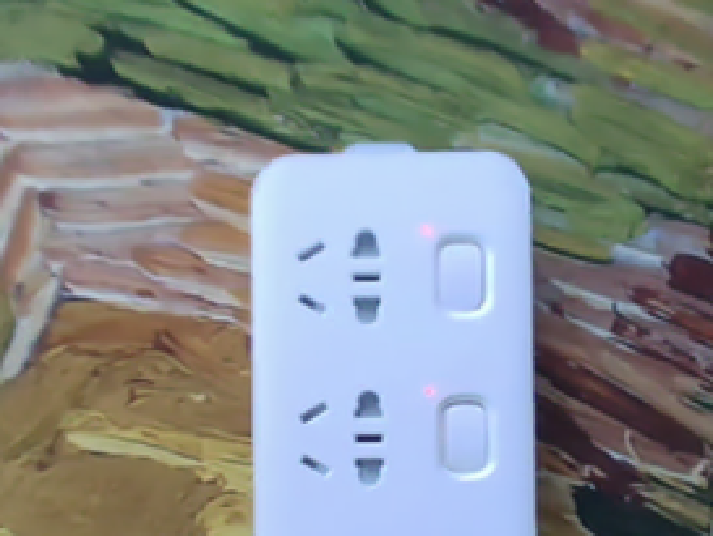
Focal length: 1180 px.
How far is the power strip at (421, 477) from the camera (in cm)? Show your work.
Actual size ≈ 7.2 cm
Edges: (256, 479), (533, 476)
Apparent size = √((533 - 256)² + (479 - 476)²) = 277 px
Depth = focal length × actual size / apparent size = 1180 × 7.2 / 277 = 30.7 cm
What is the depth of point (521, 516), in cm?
30.5
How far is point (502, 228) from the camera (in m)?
0.307
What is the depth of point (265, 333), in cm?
30.5
